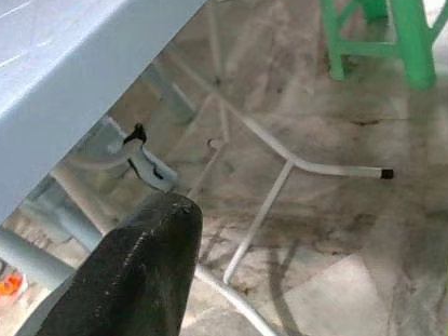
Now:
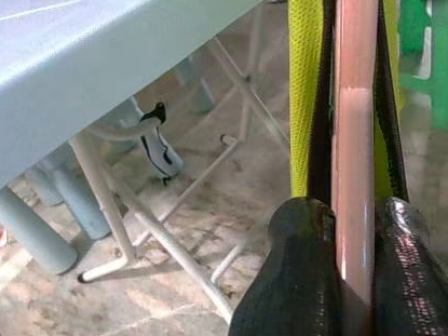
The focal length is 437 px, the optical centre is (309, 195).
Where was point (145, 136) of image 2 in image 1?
[131, 158]
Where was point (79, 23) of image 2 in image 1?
[23, 77]
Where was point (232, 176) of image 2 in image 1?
[227, 178]
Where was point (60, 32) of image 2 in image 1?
[8, 90]
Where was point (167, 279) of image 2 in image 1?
hidden
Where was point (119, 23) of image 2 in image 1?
[58, 70]
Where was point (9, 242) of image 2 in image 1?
[30, 285]
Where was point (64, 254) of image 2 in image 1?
hidden
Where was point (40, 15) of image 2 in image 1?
out of view
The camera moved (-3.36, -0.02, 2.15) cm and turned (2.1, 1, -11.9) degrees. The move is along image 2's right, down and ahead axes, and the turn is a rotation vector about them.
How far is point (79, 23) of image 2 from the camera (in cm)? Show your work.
In image 1: (23, 77)
Lens distortion: small
Corrected for the turn = (23, 77) rotated by (-2.1, -1, 11.9) degrees = (44, 36)
Shift in x = 44 - 79 = -35 px
Pixels from centre = 44 - 309 = -265 px
Depth = (focal length · move right - pixels from centre · move ahead) / shift = (437 · (-3.36) - (-265) · 2.15) / (-35) = (-1468.32 - (-569.75)) / (-35) = -898.57 / (-35) = 25.7 cm
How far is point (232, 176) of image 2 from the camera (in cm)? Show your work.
In image 1: (227, 178)
Lens distortion: small
Corrected for the turn = (227, 178) rotated by (-2.1, -1, 11.9) degrees = (223, 177)
Shift in x = 223 - 232 = -9 px, too small to triangulate
Estimated depth ≈ 125.8 cm
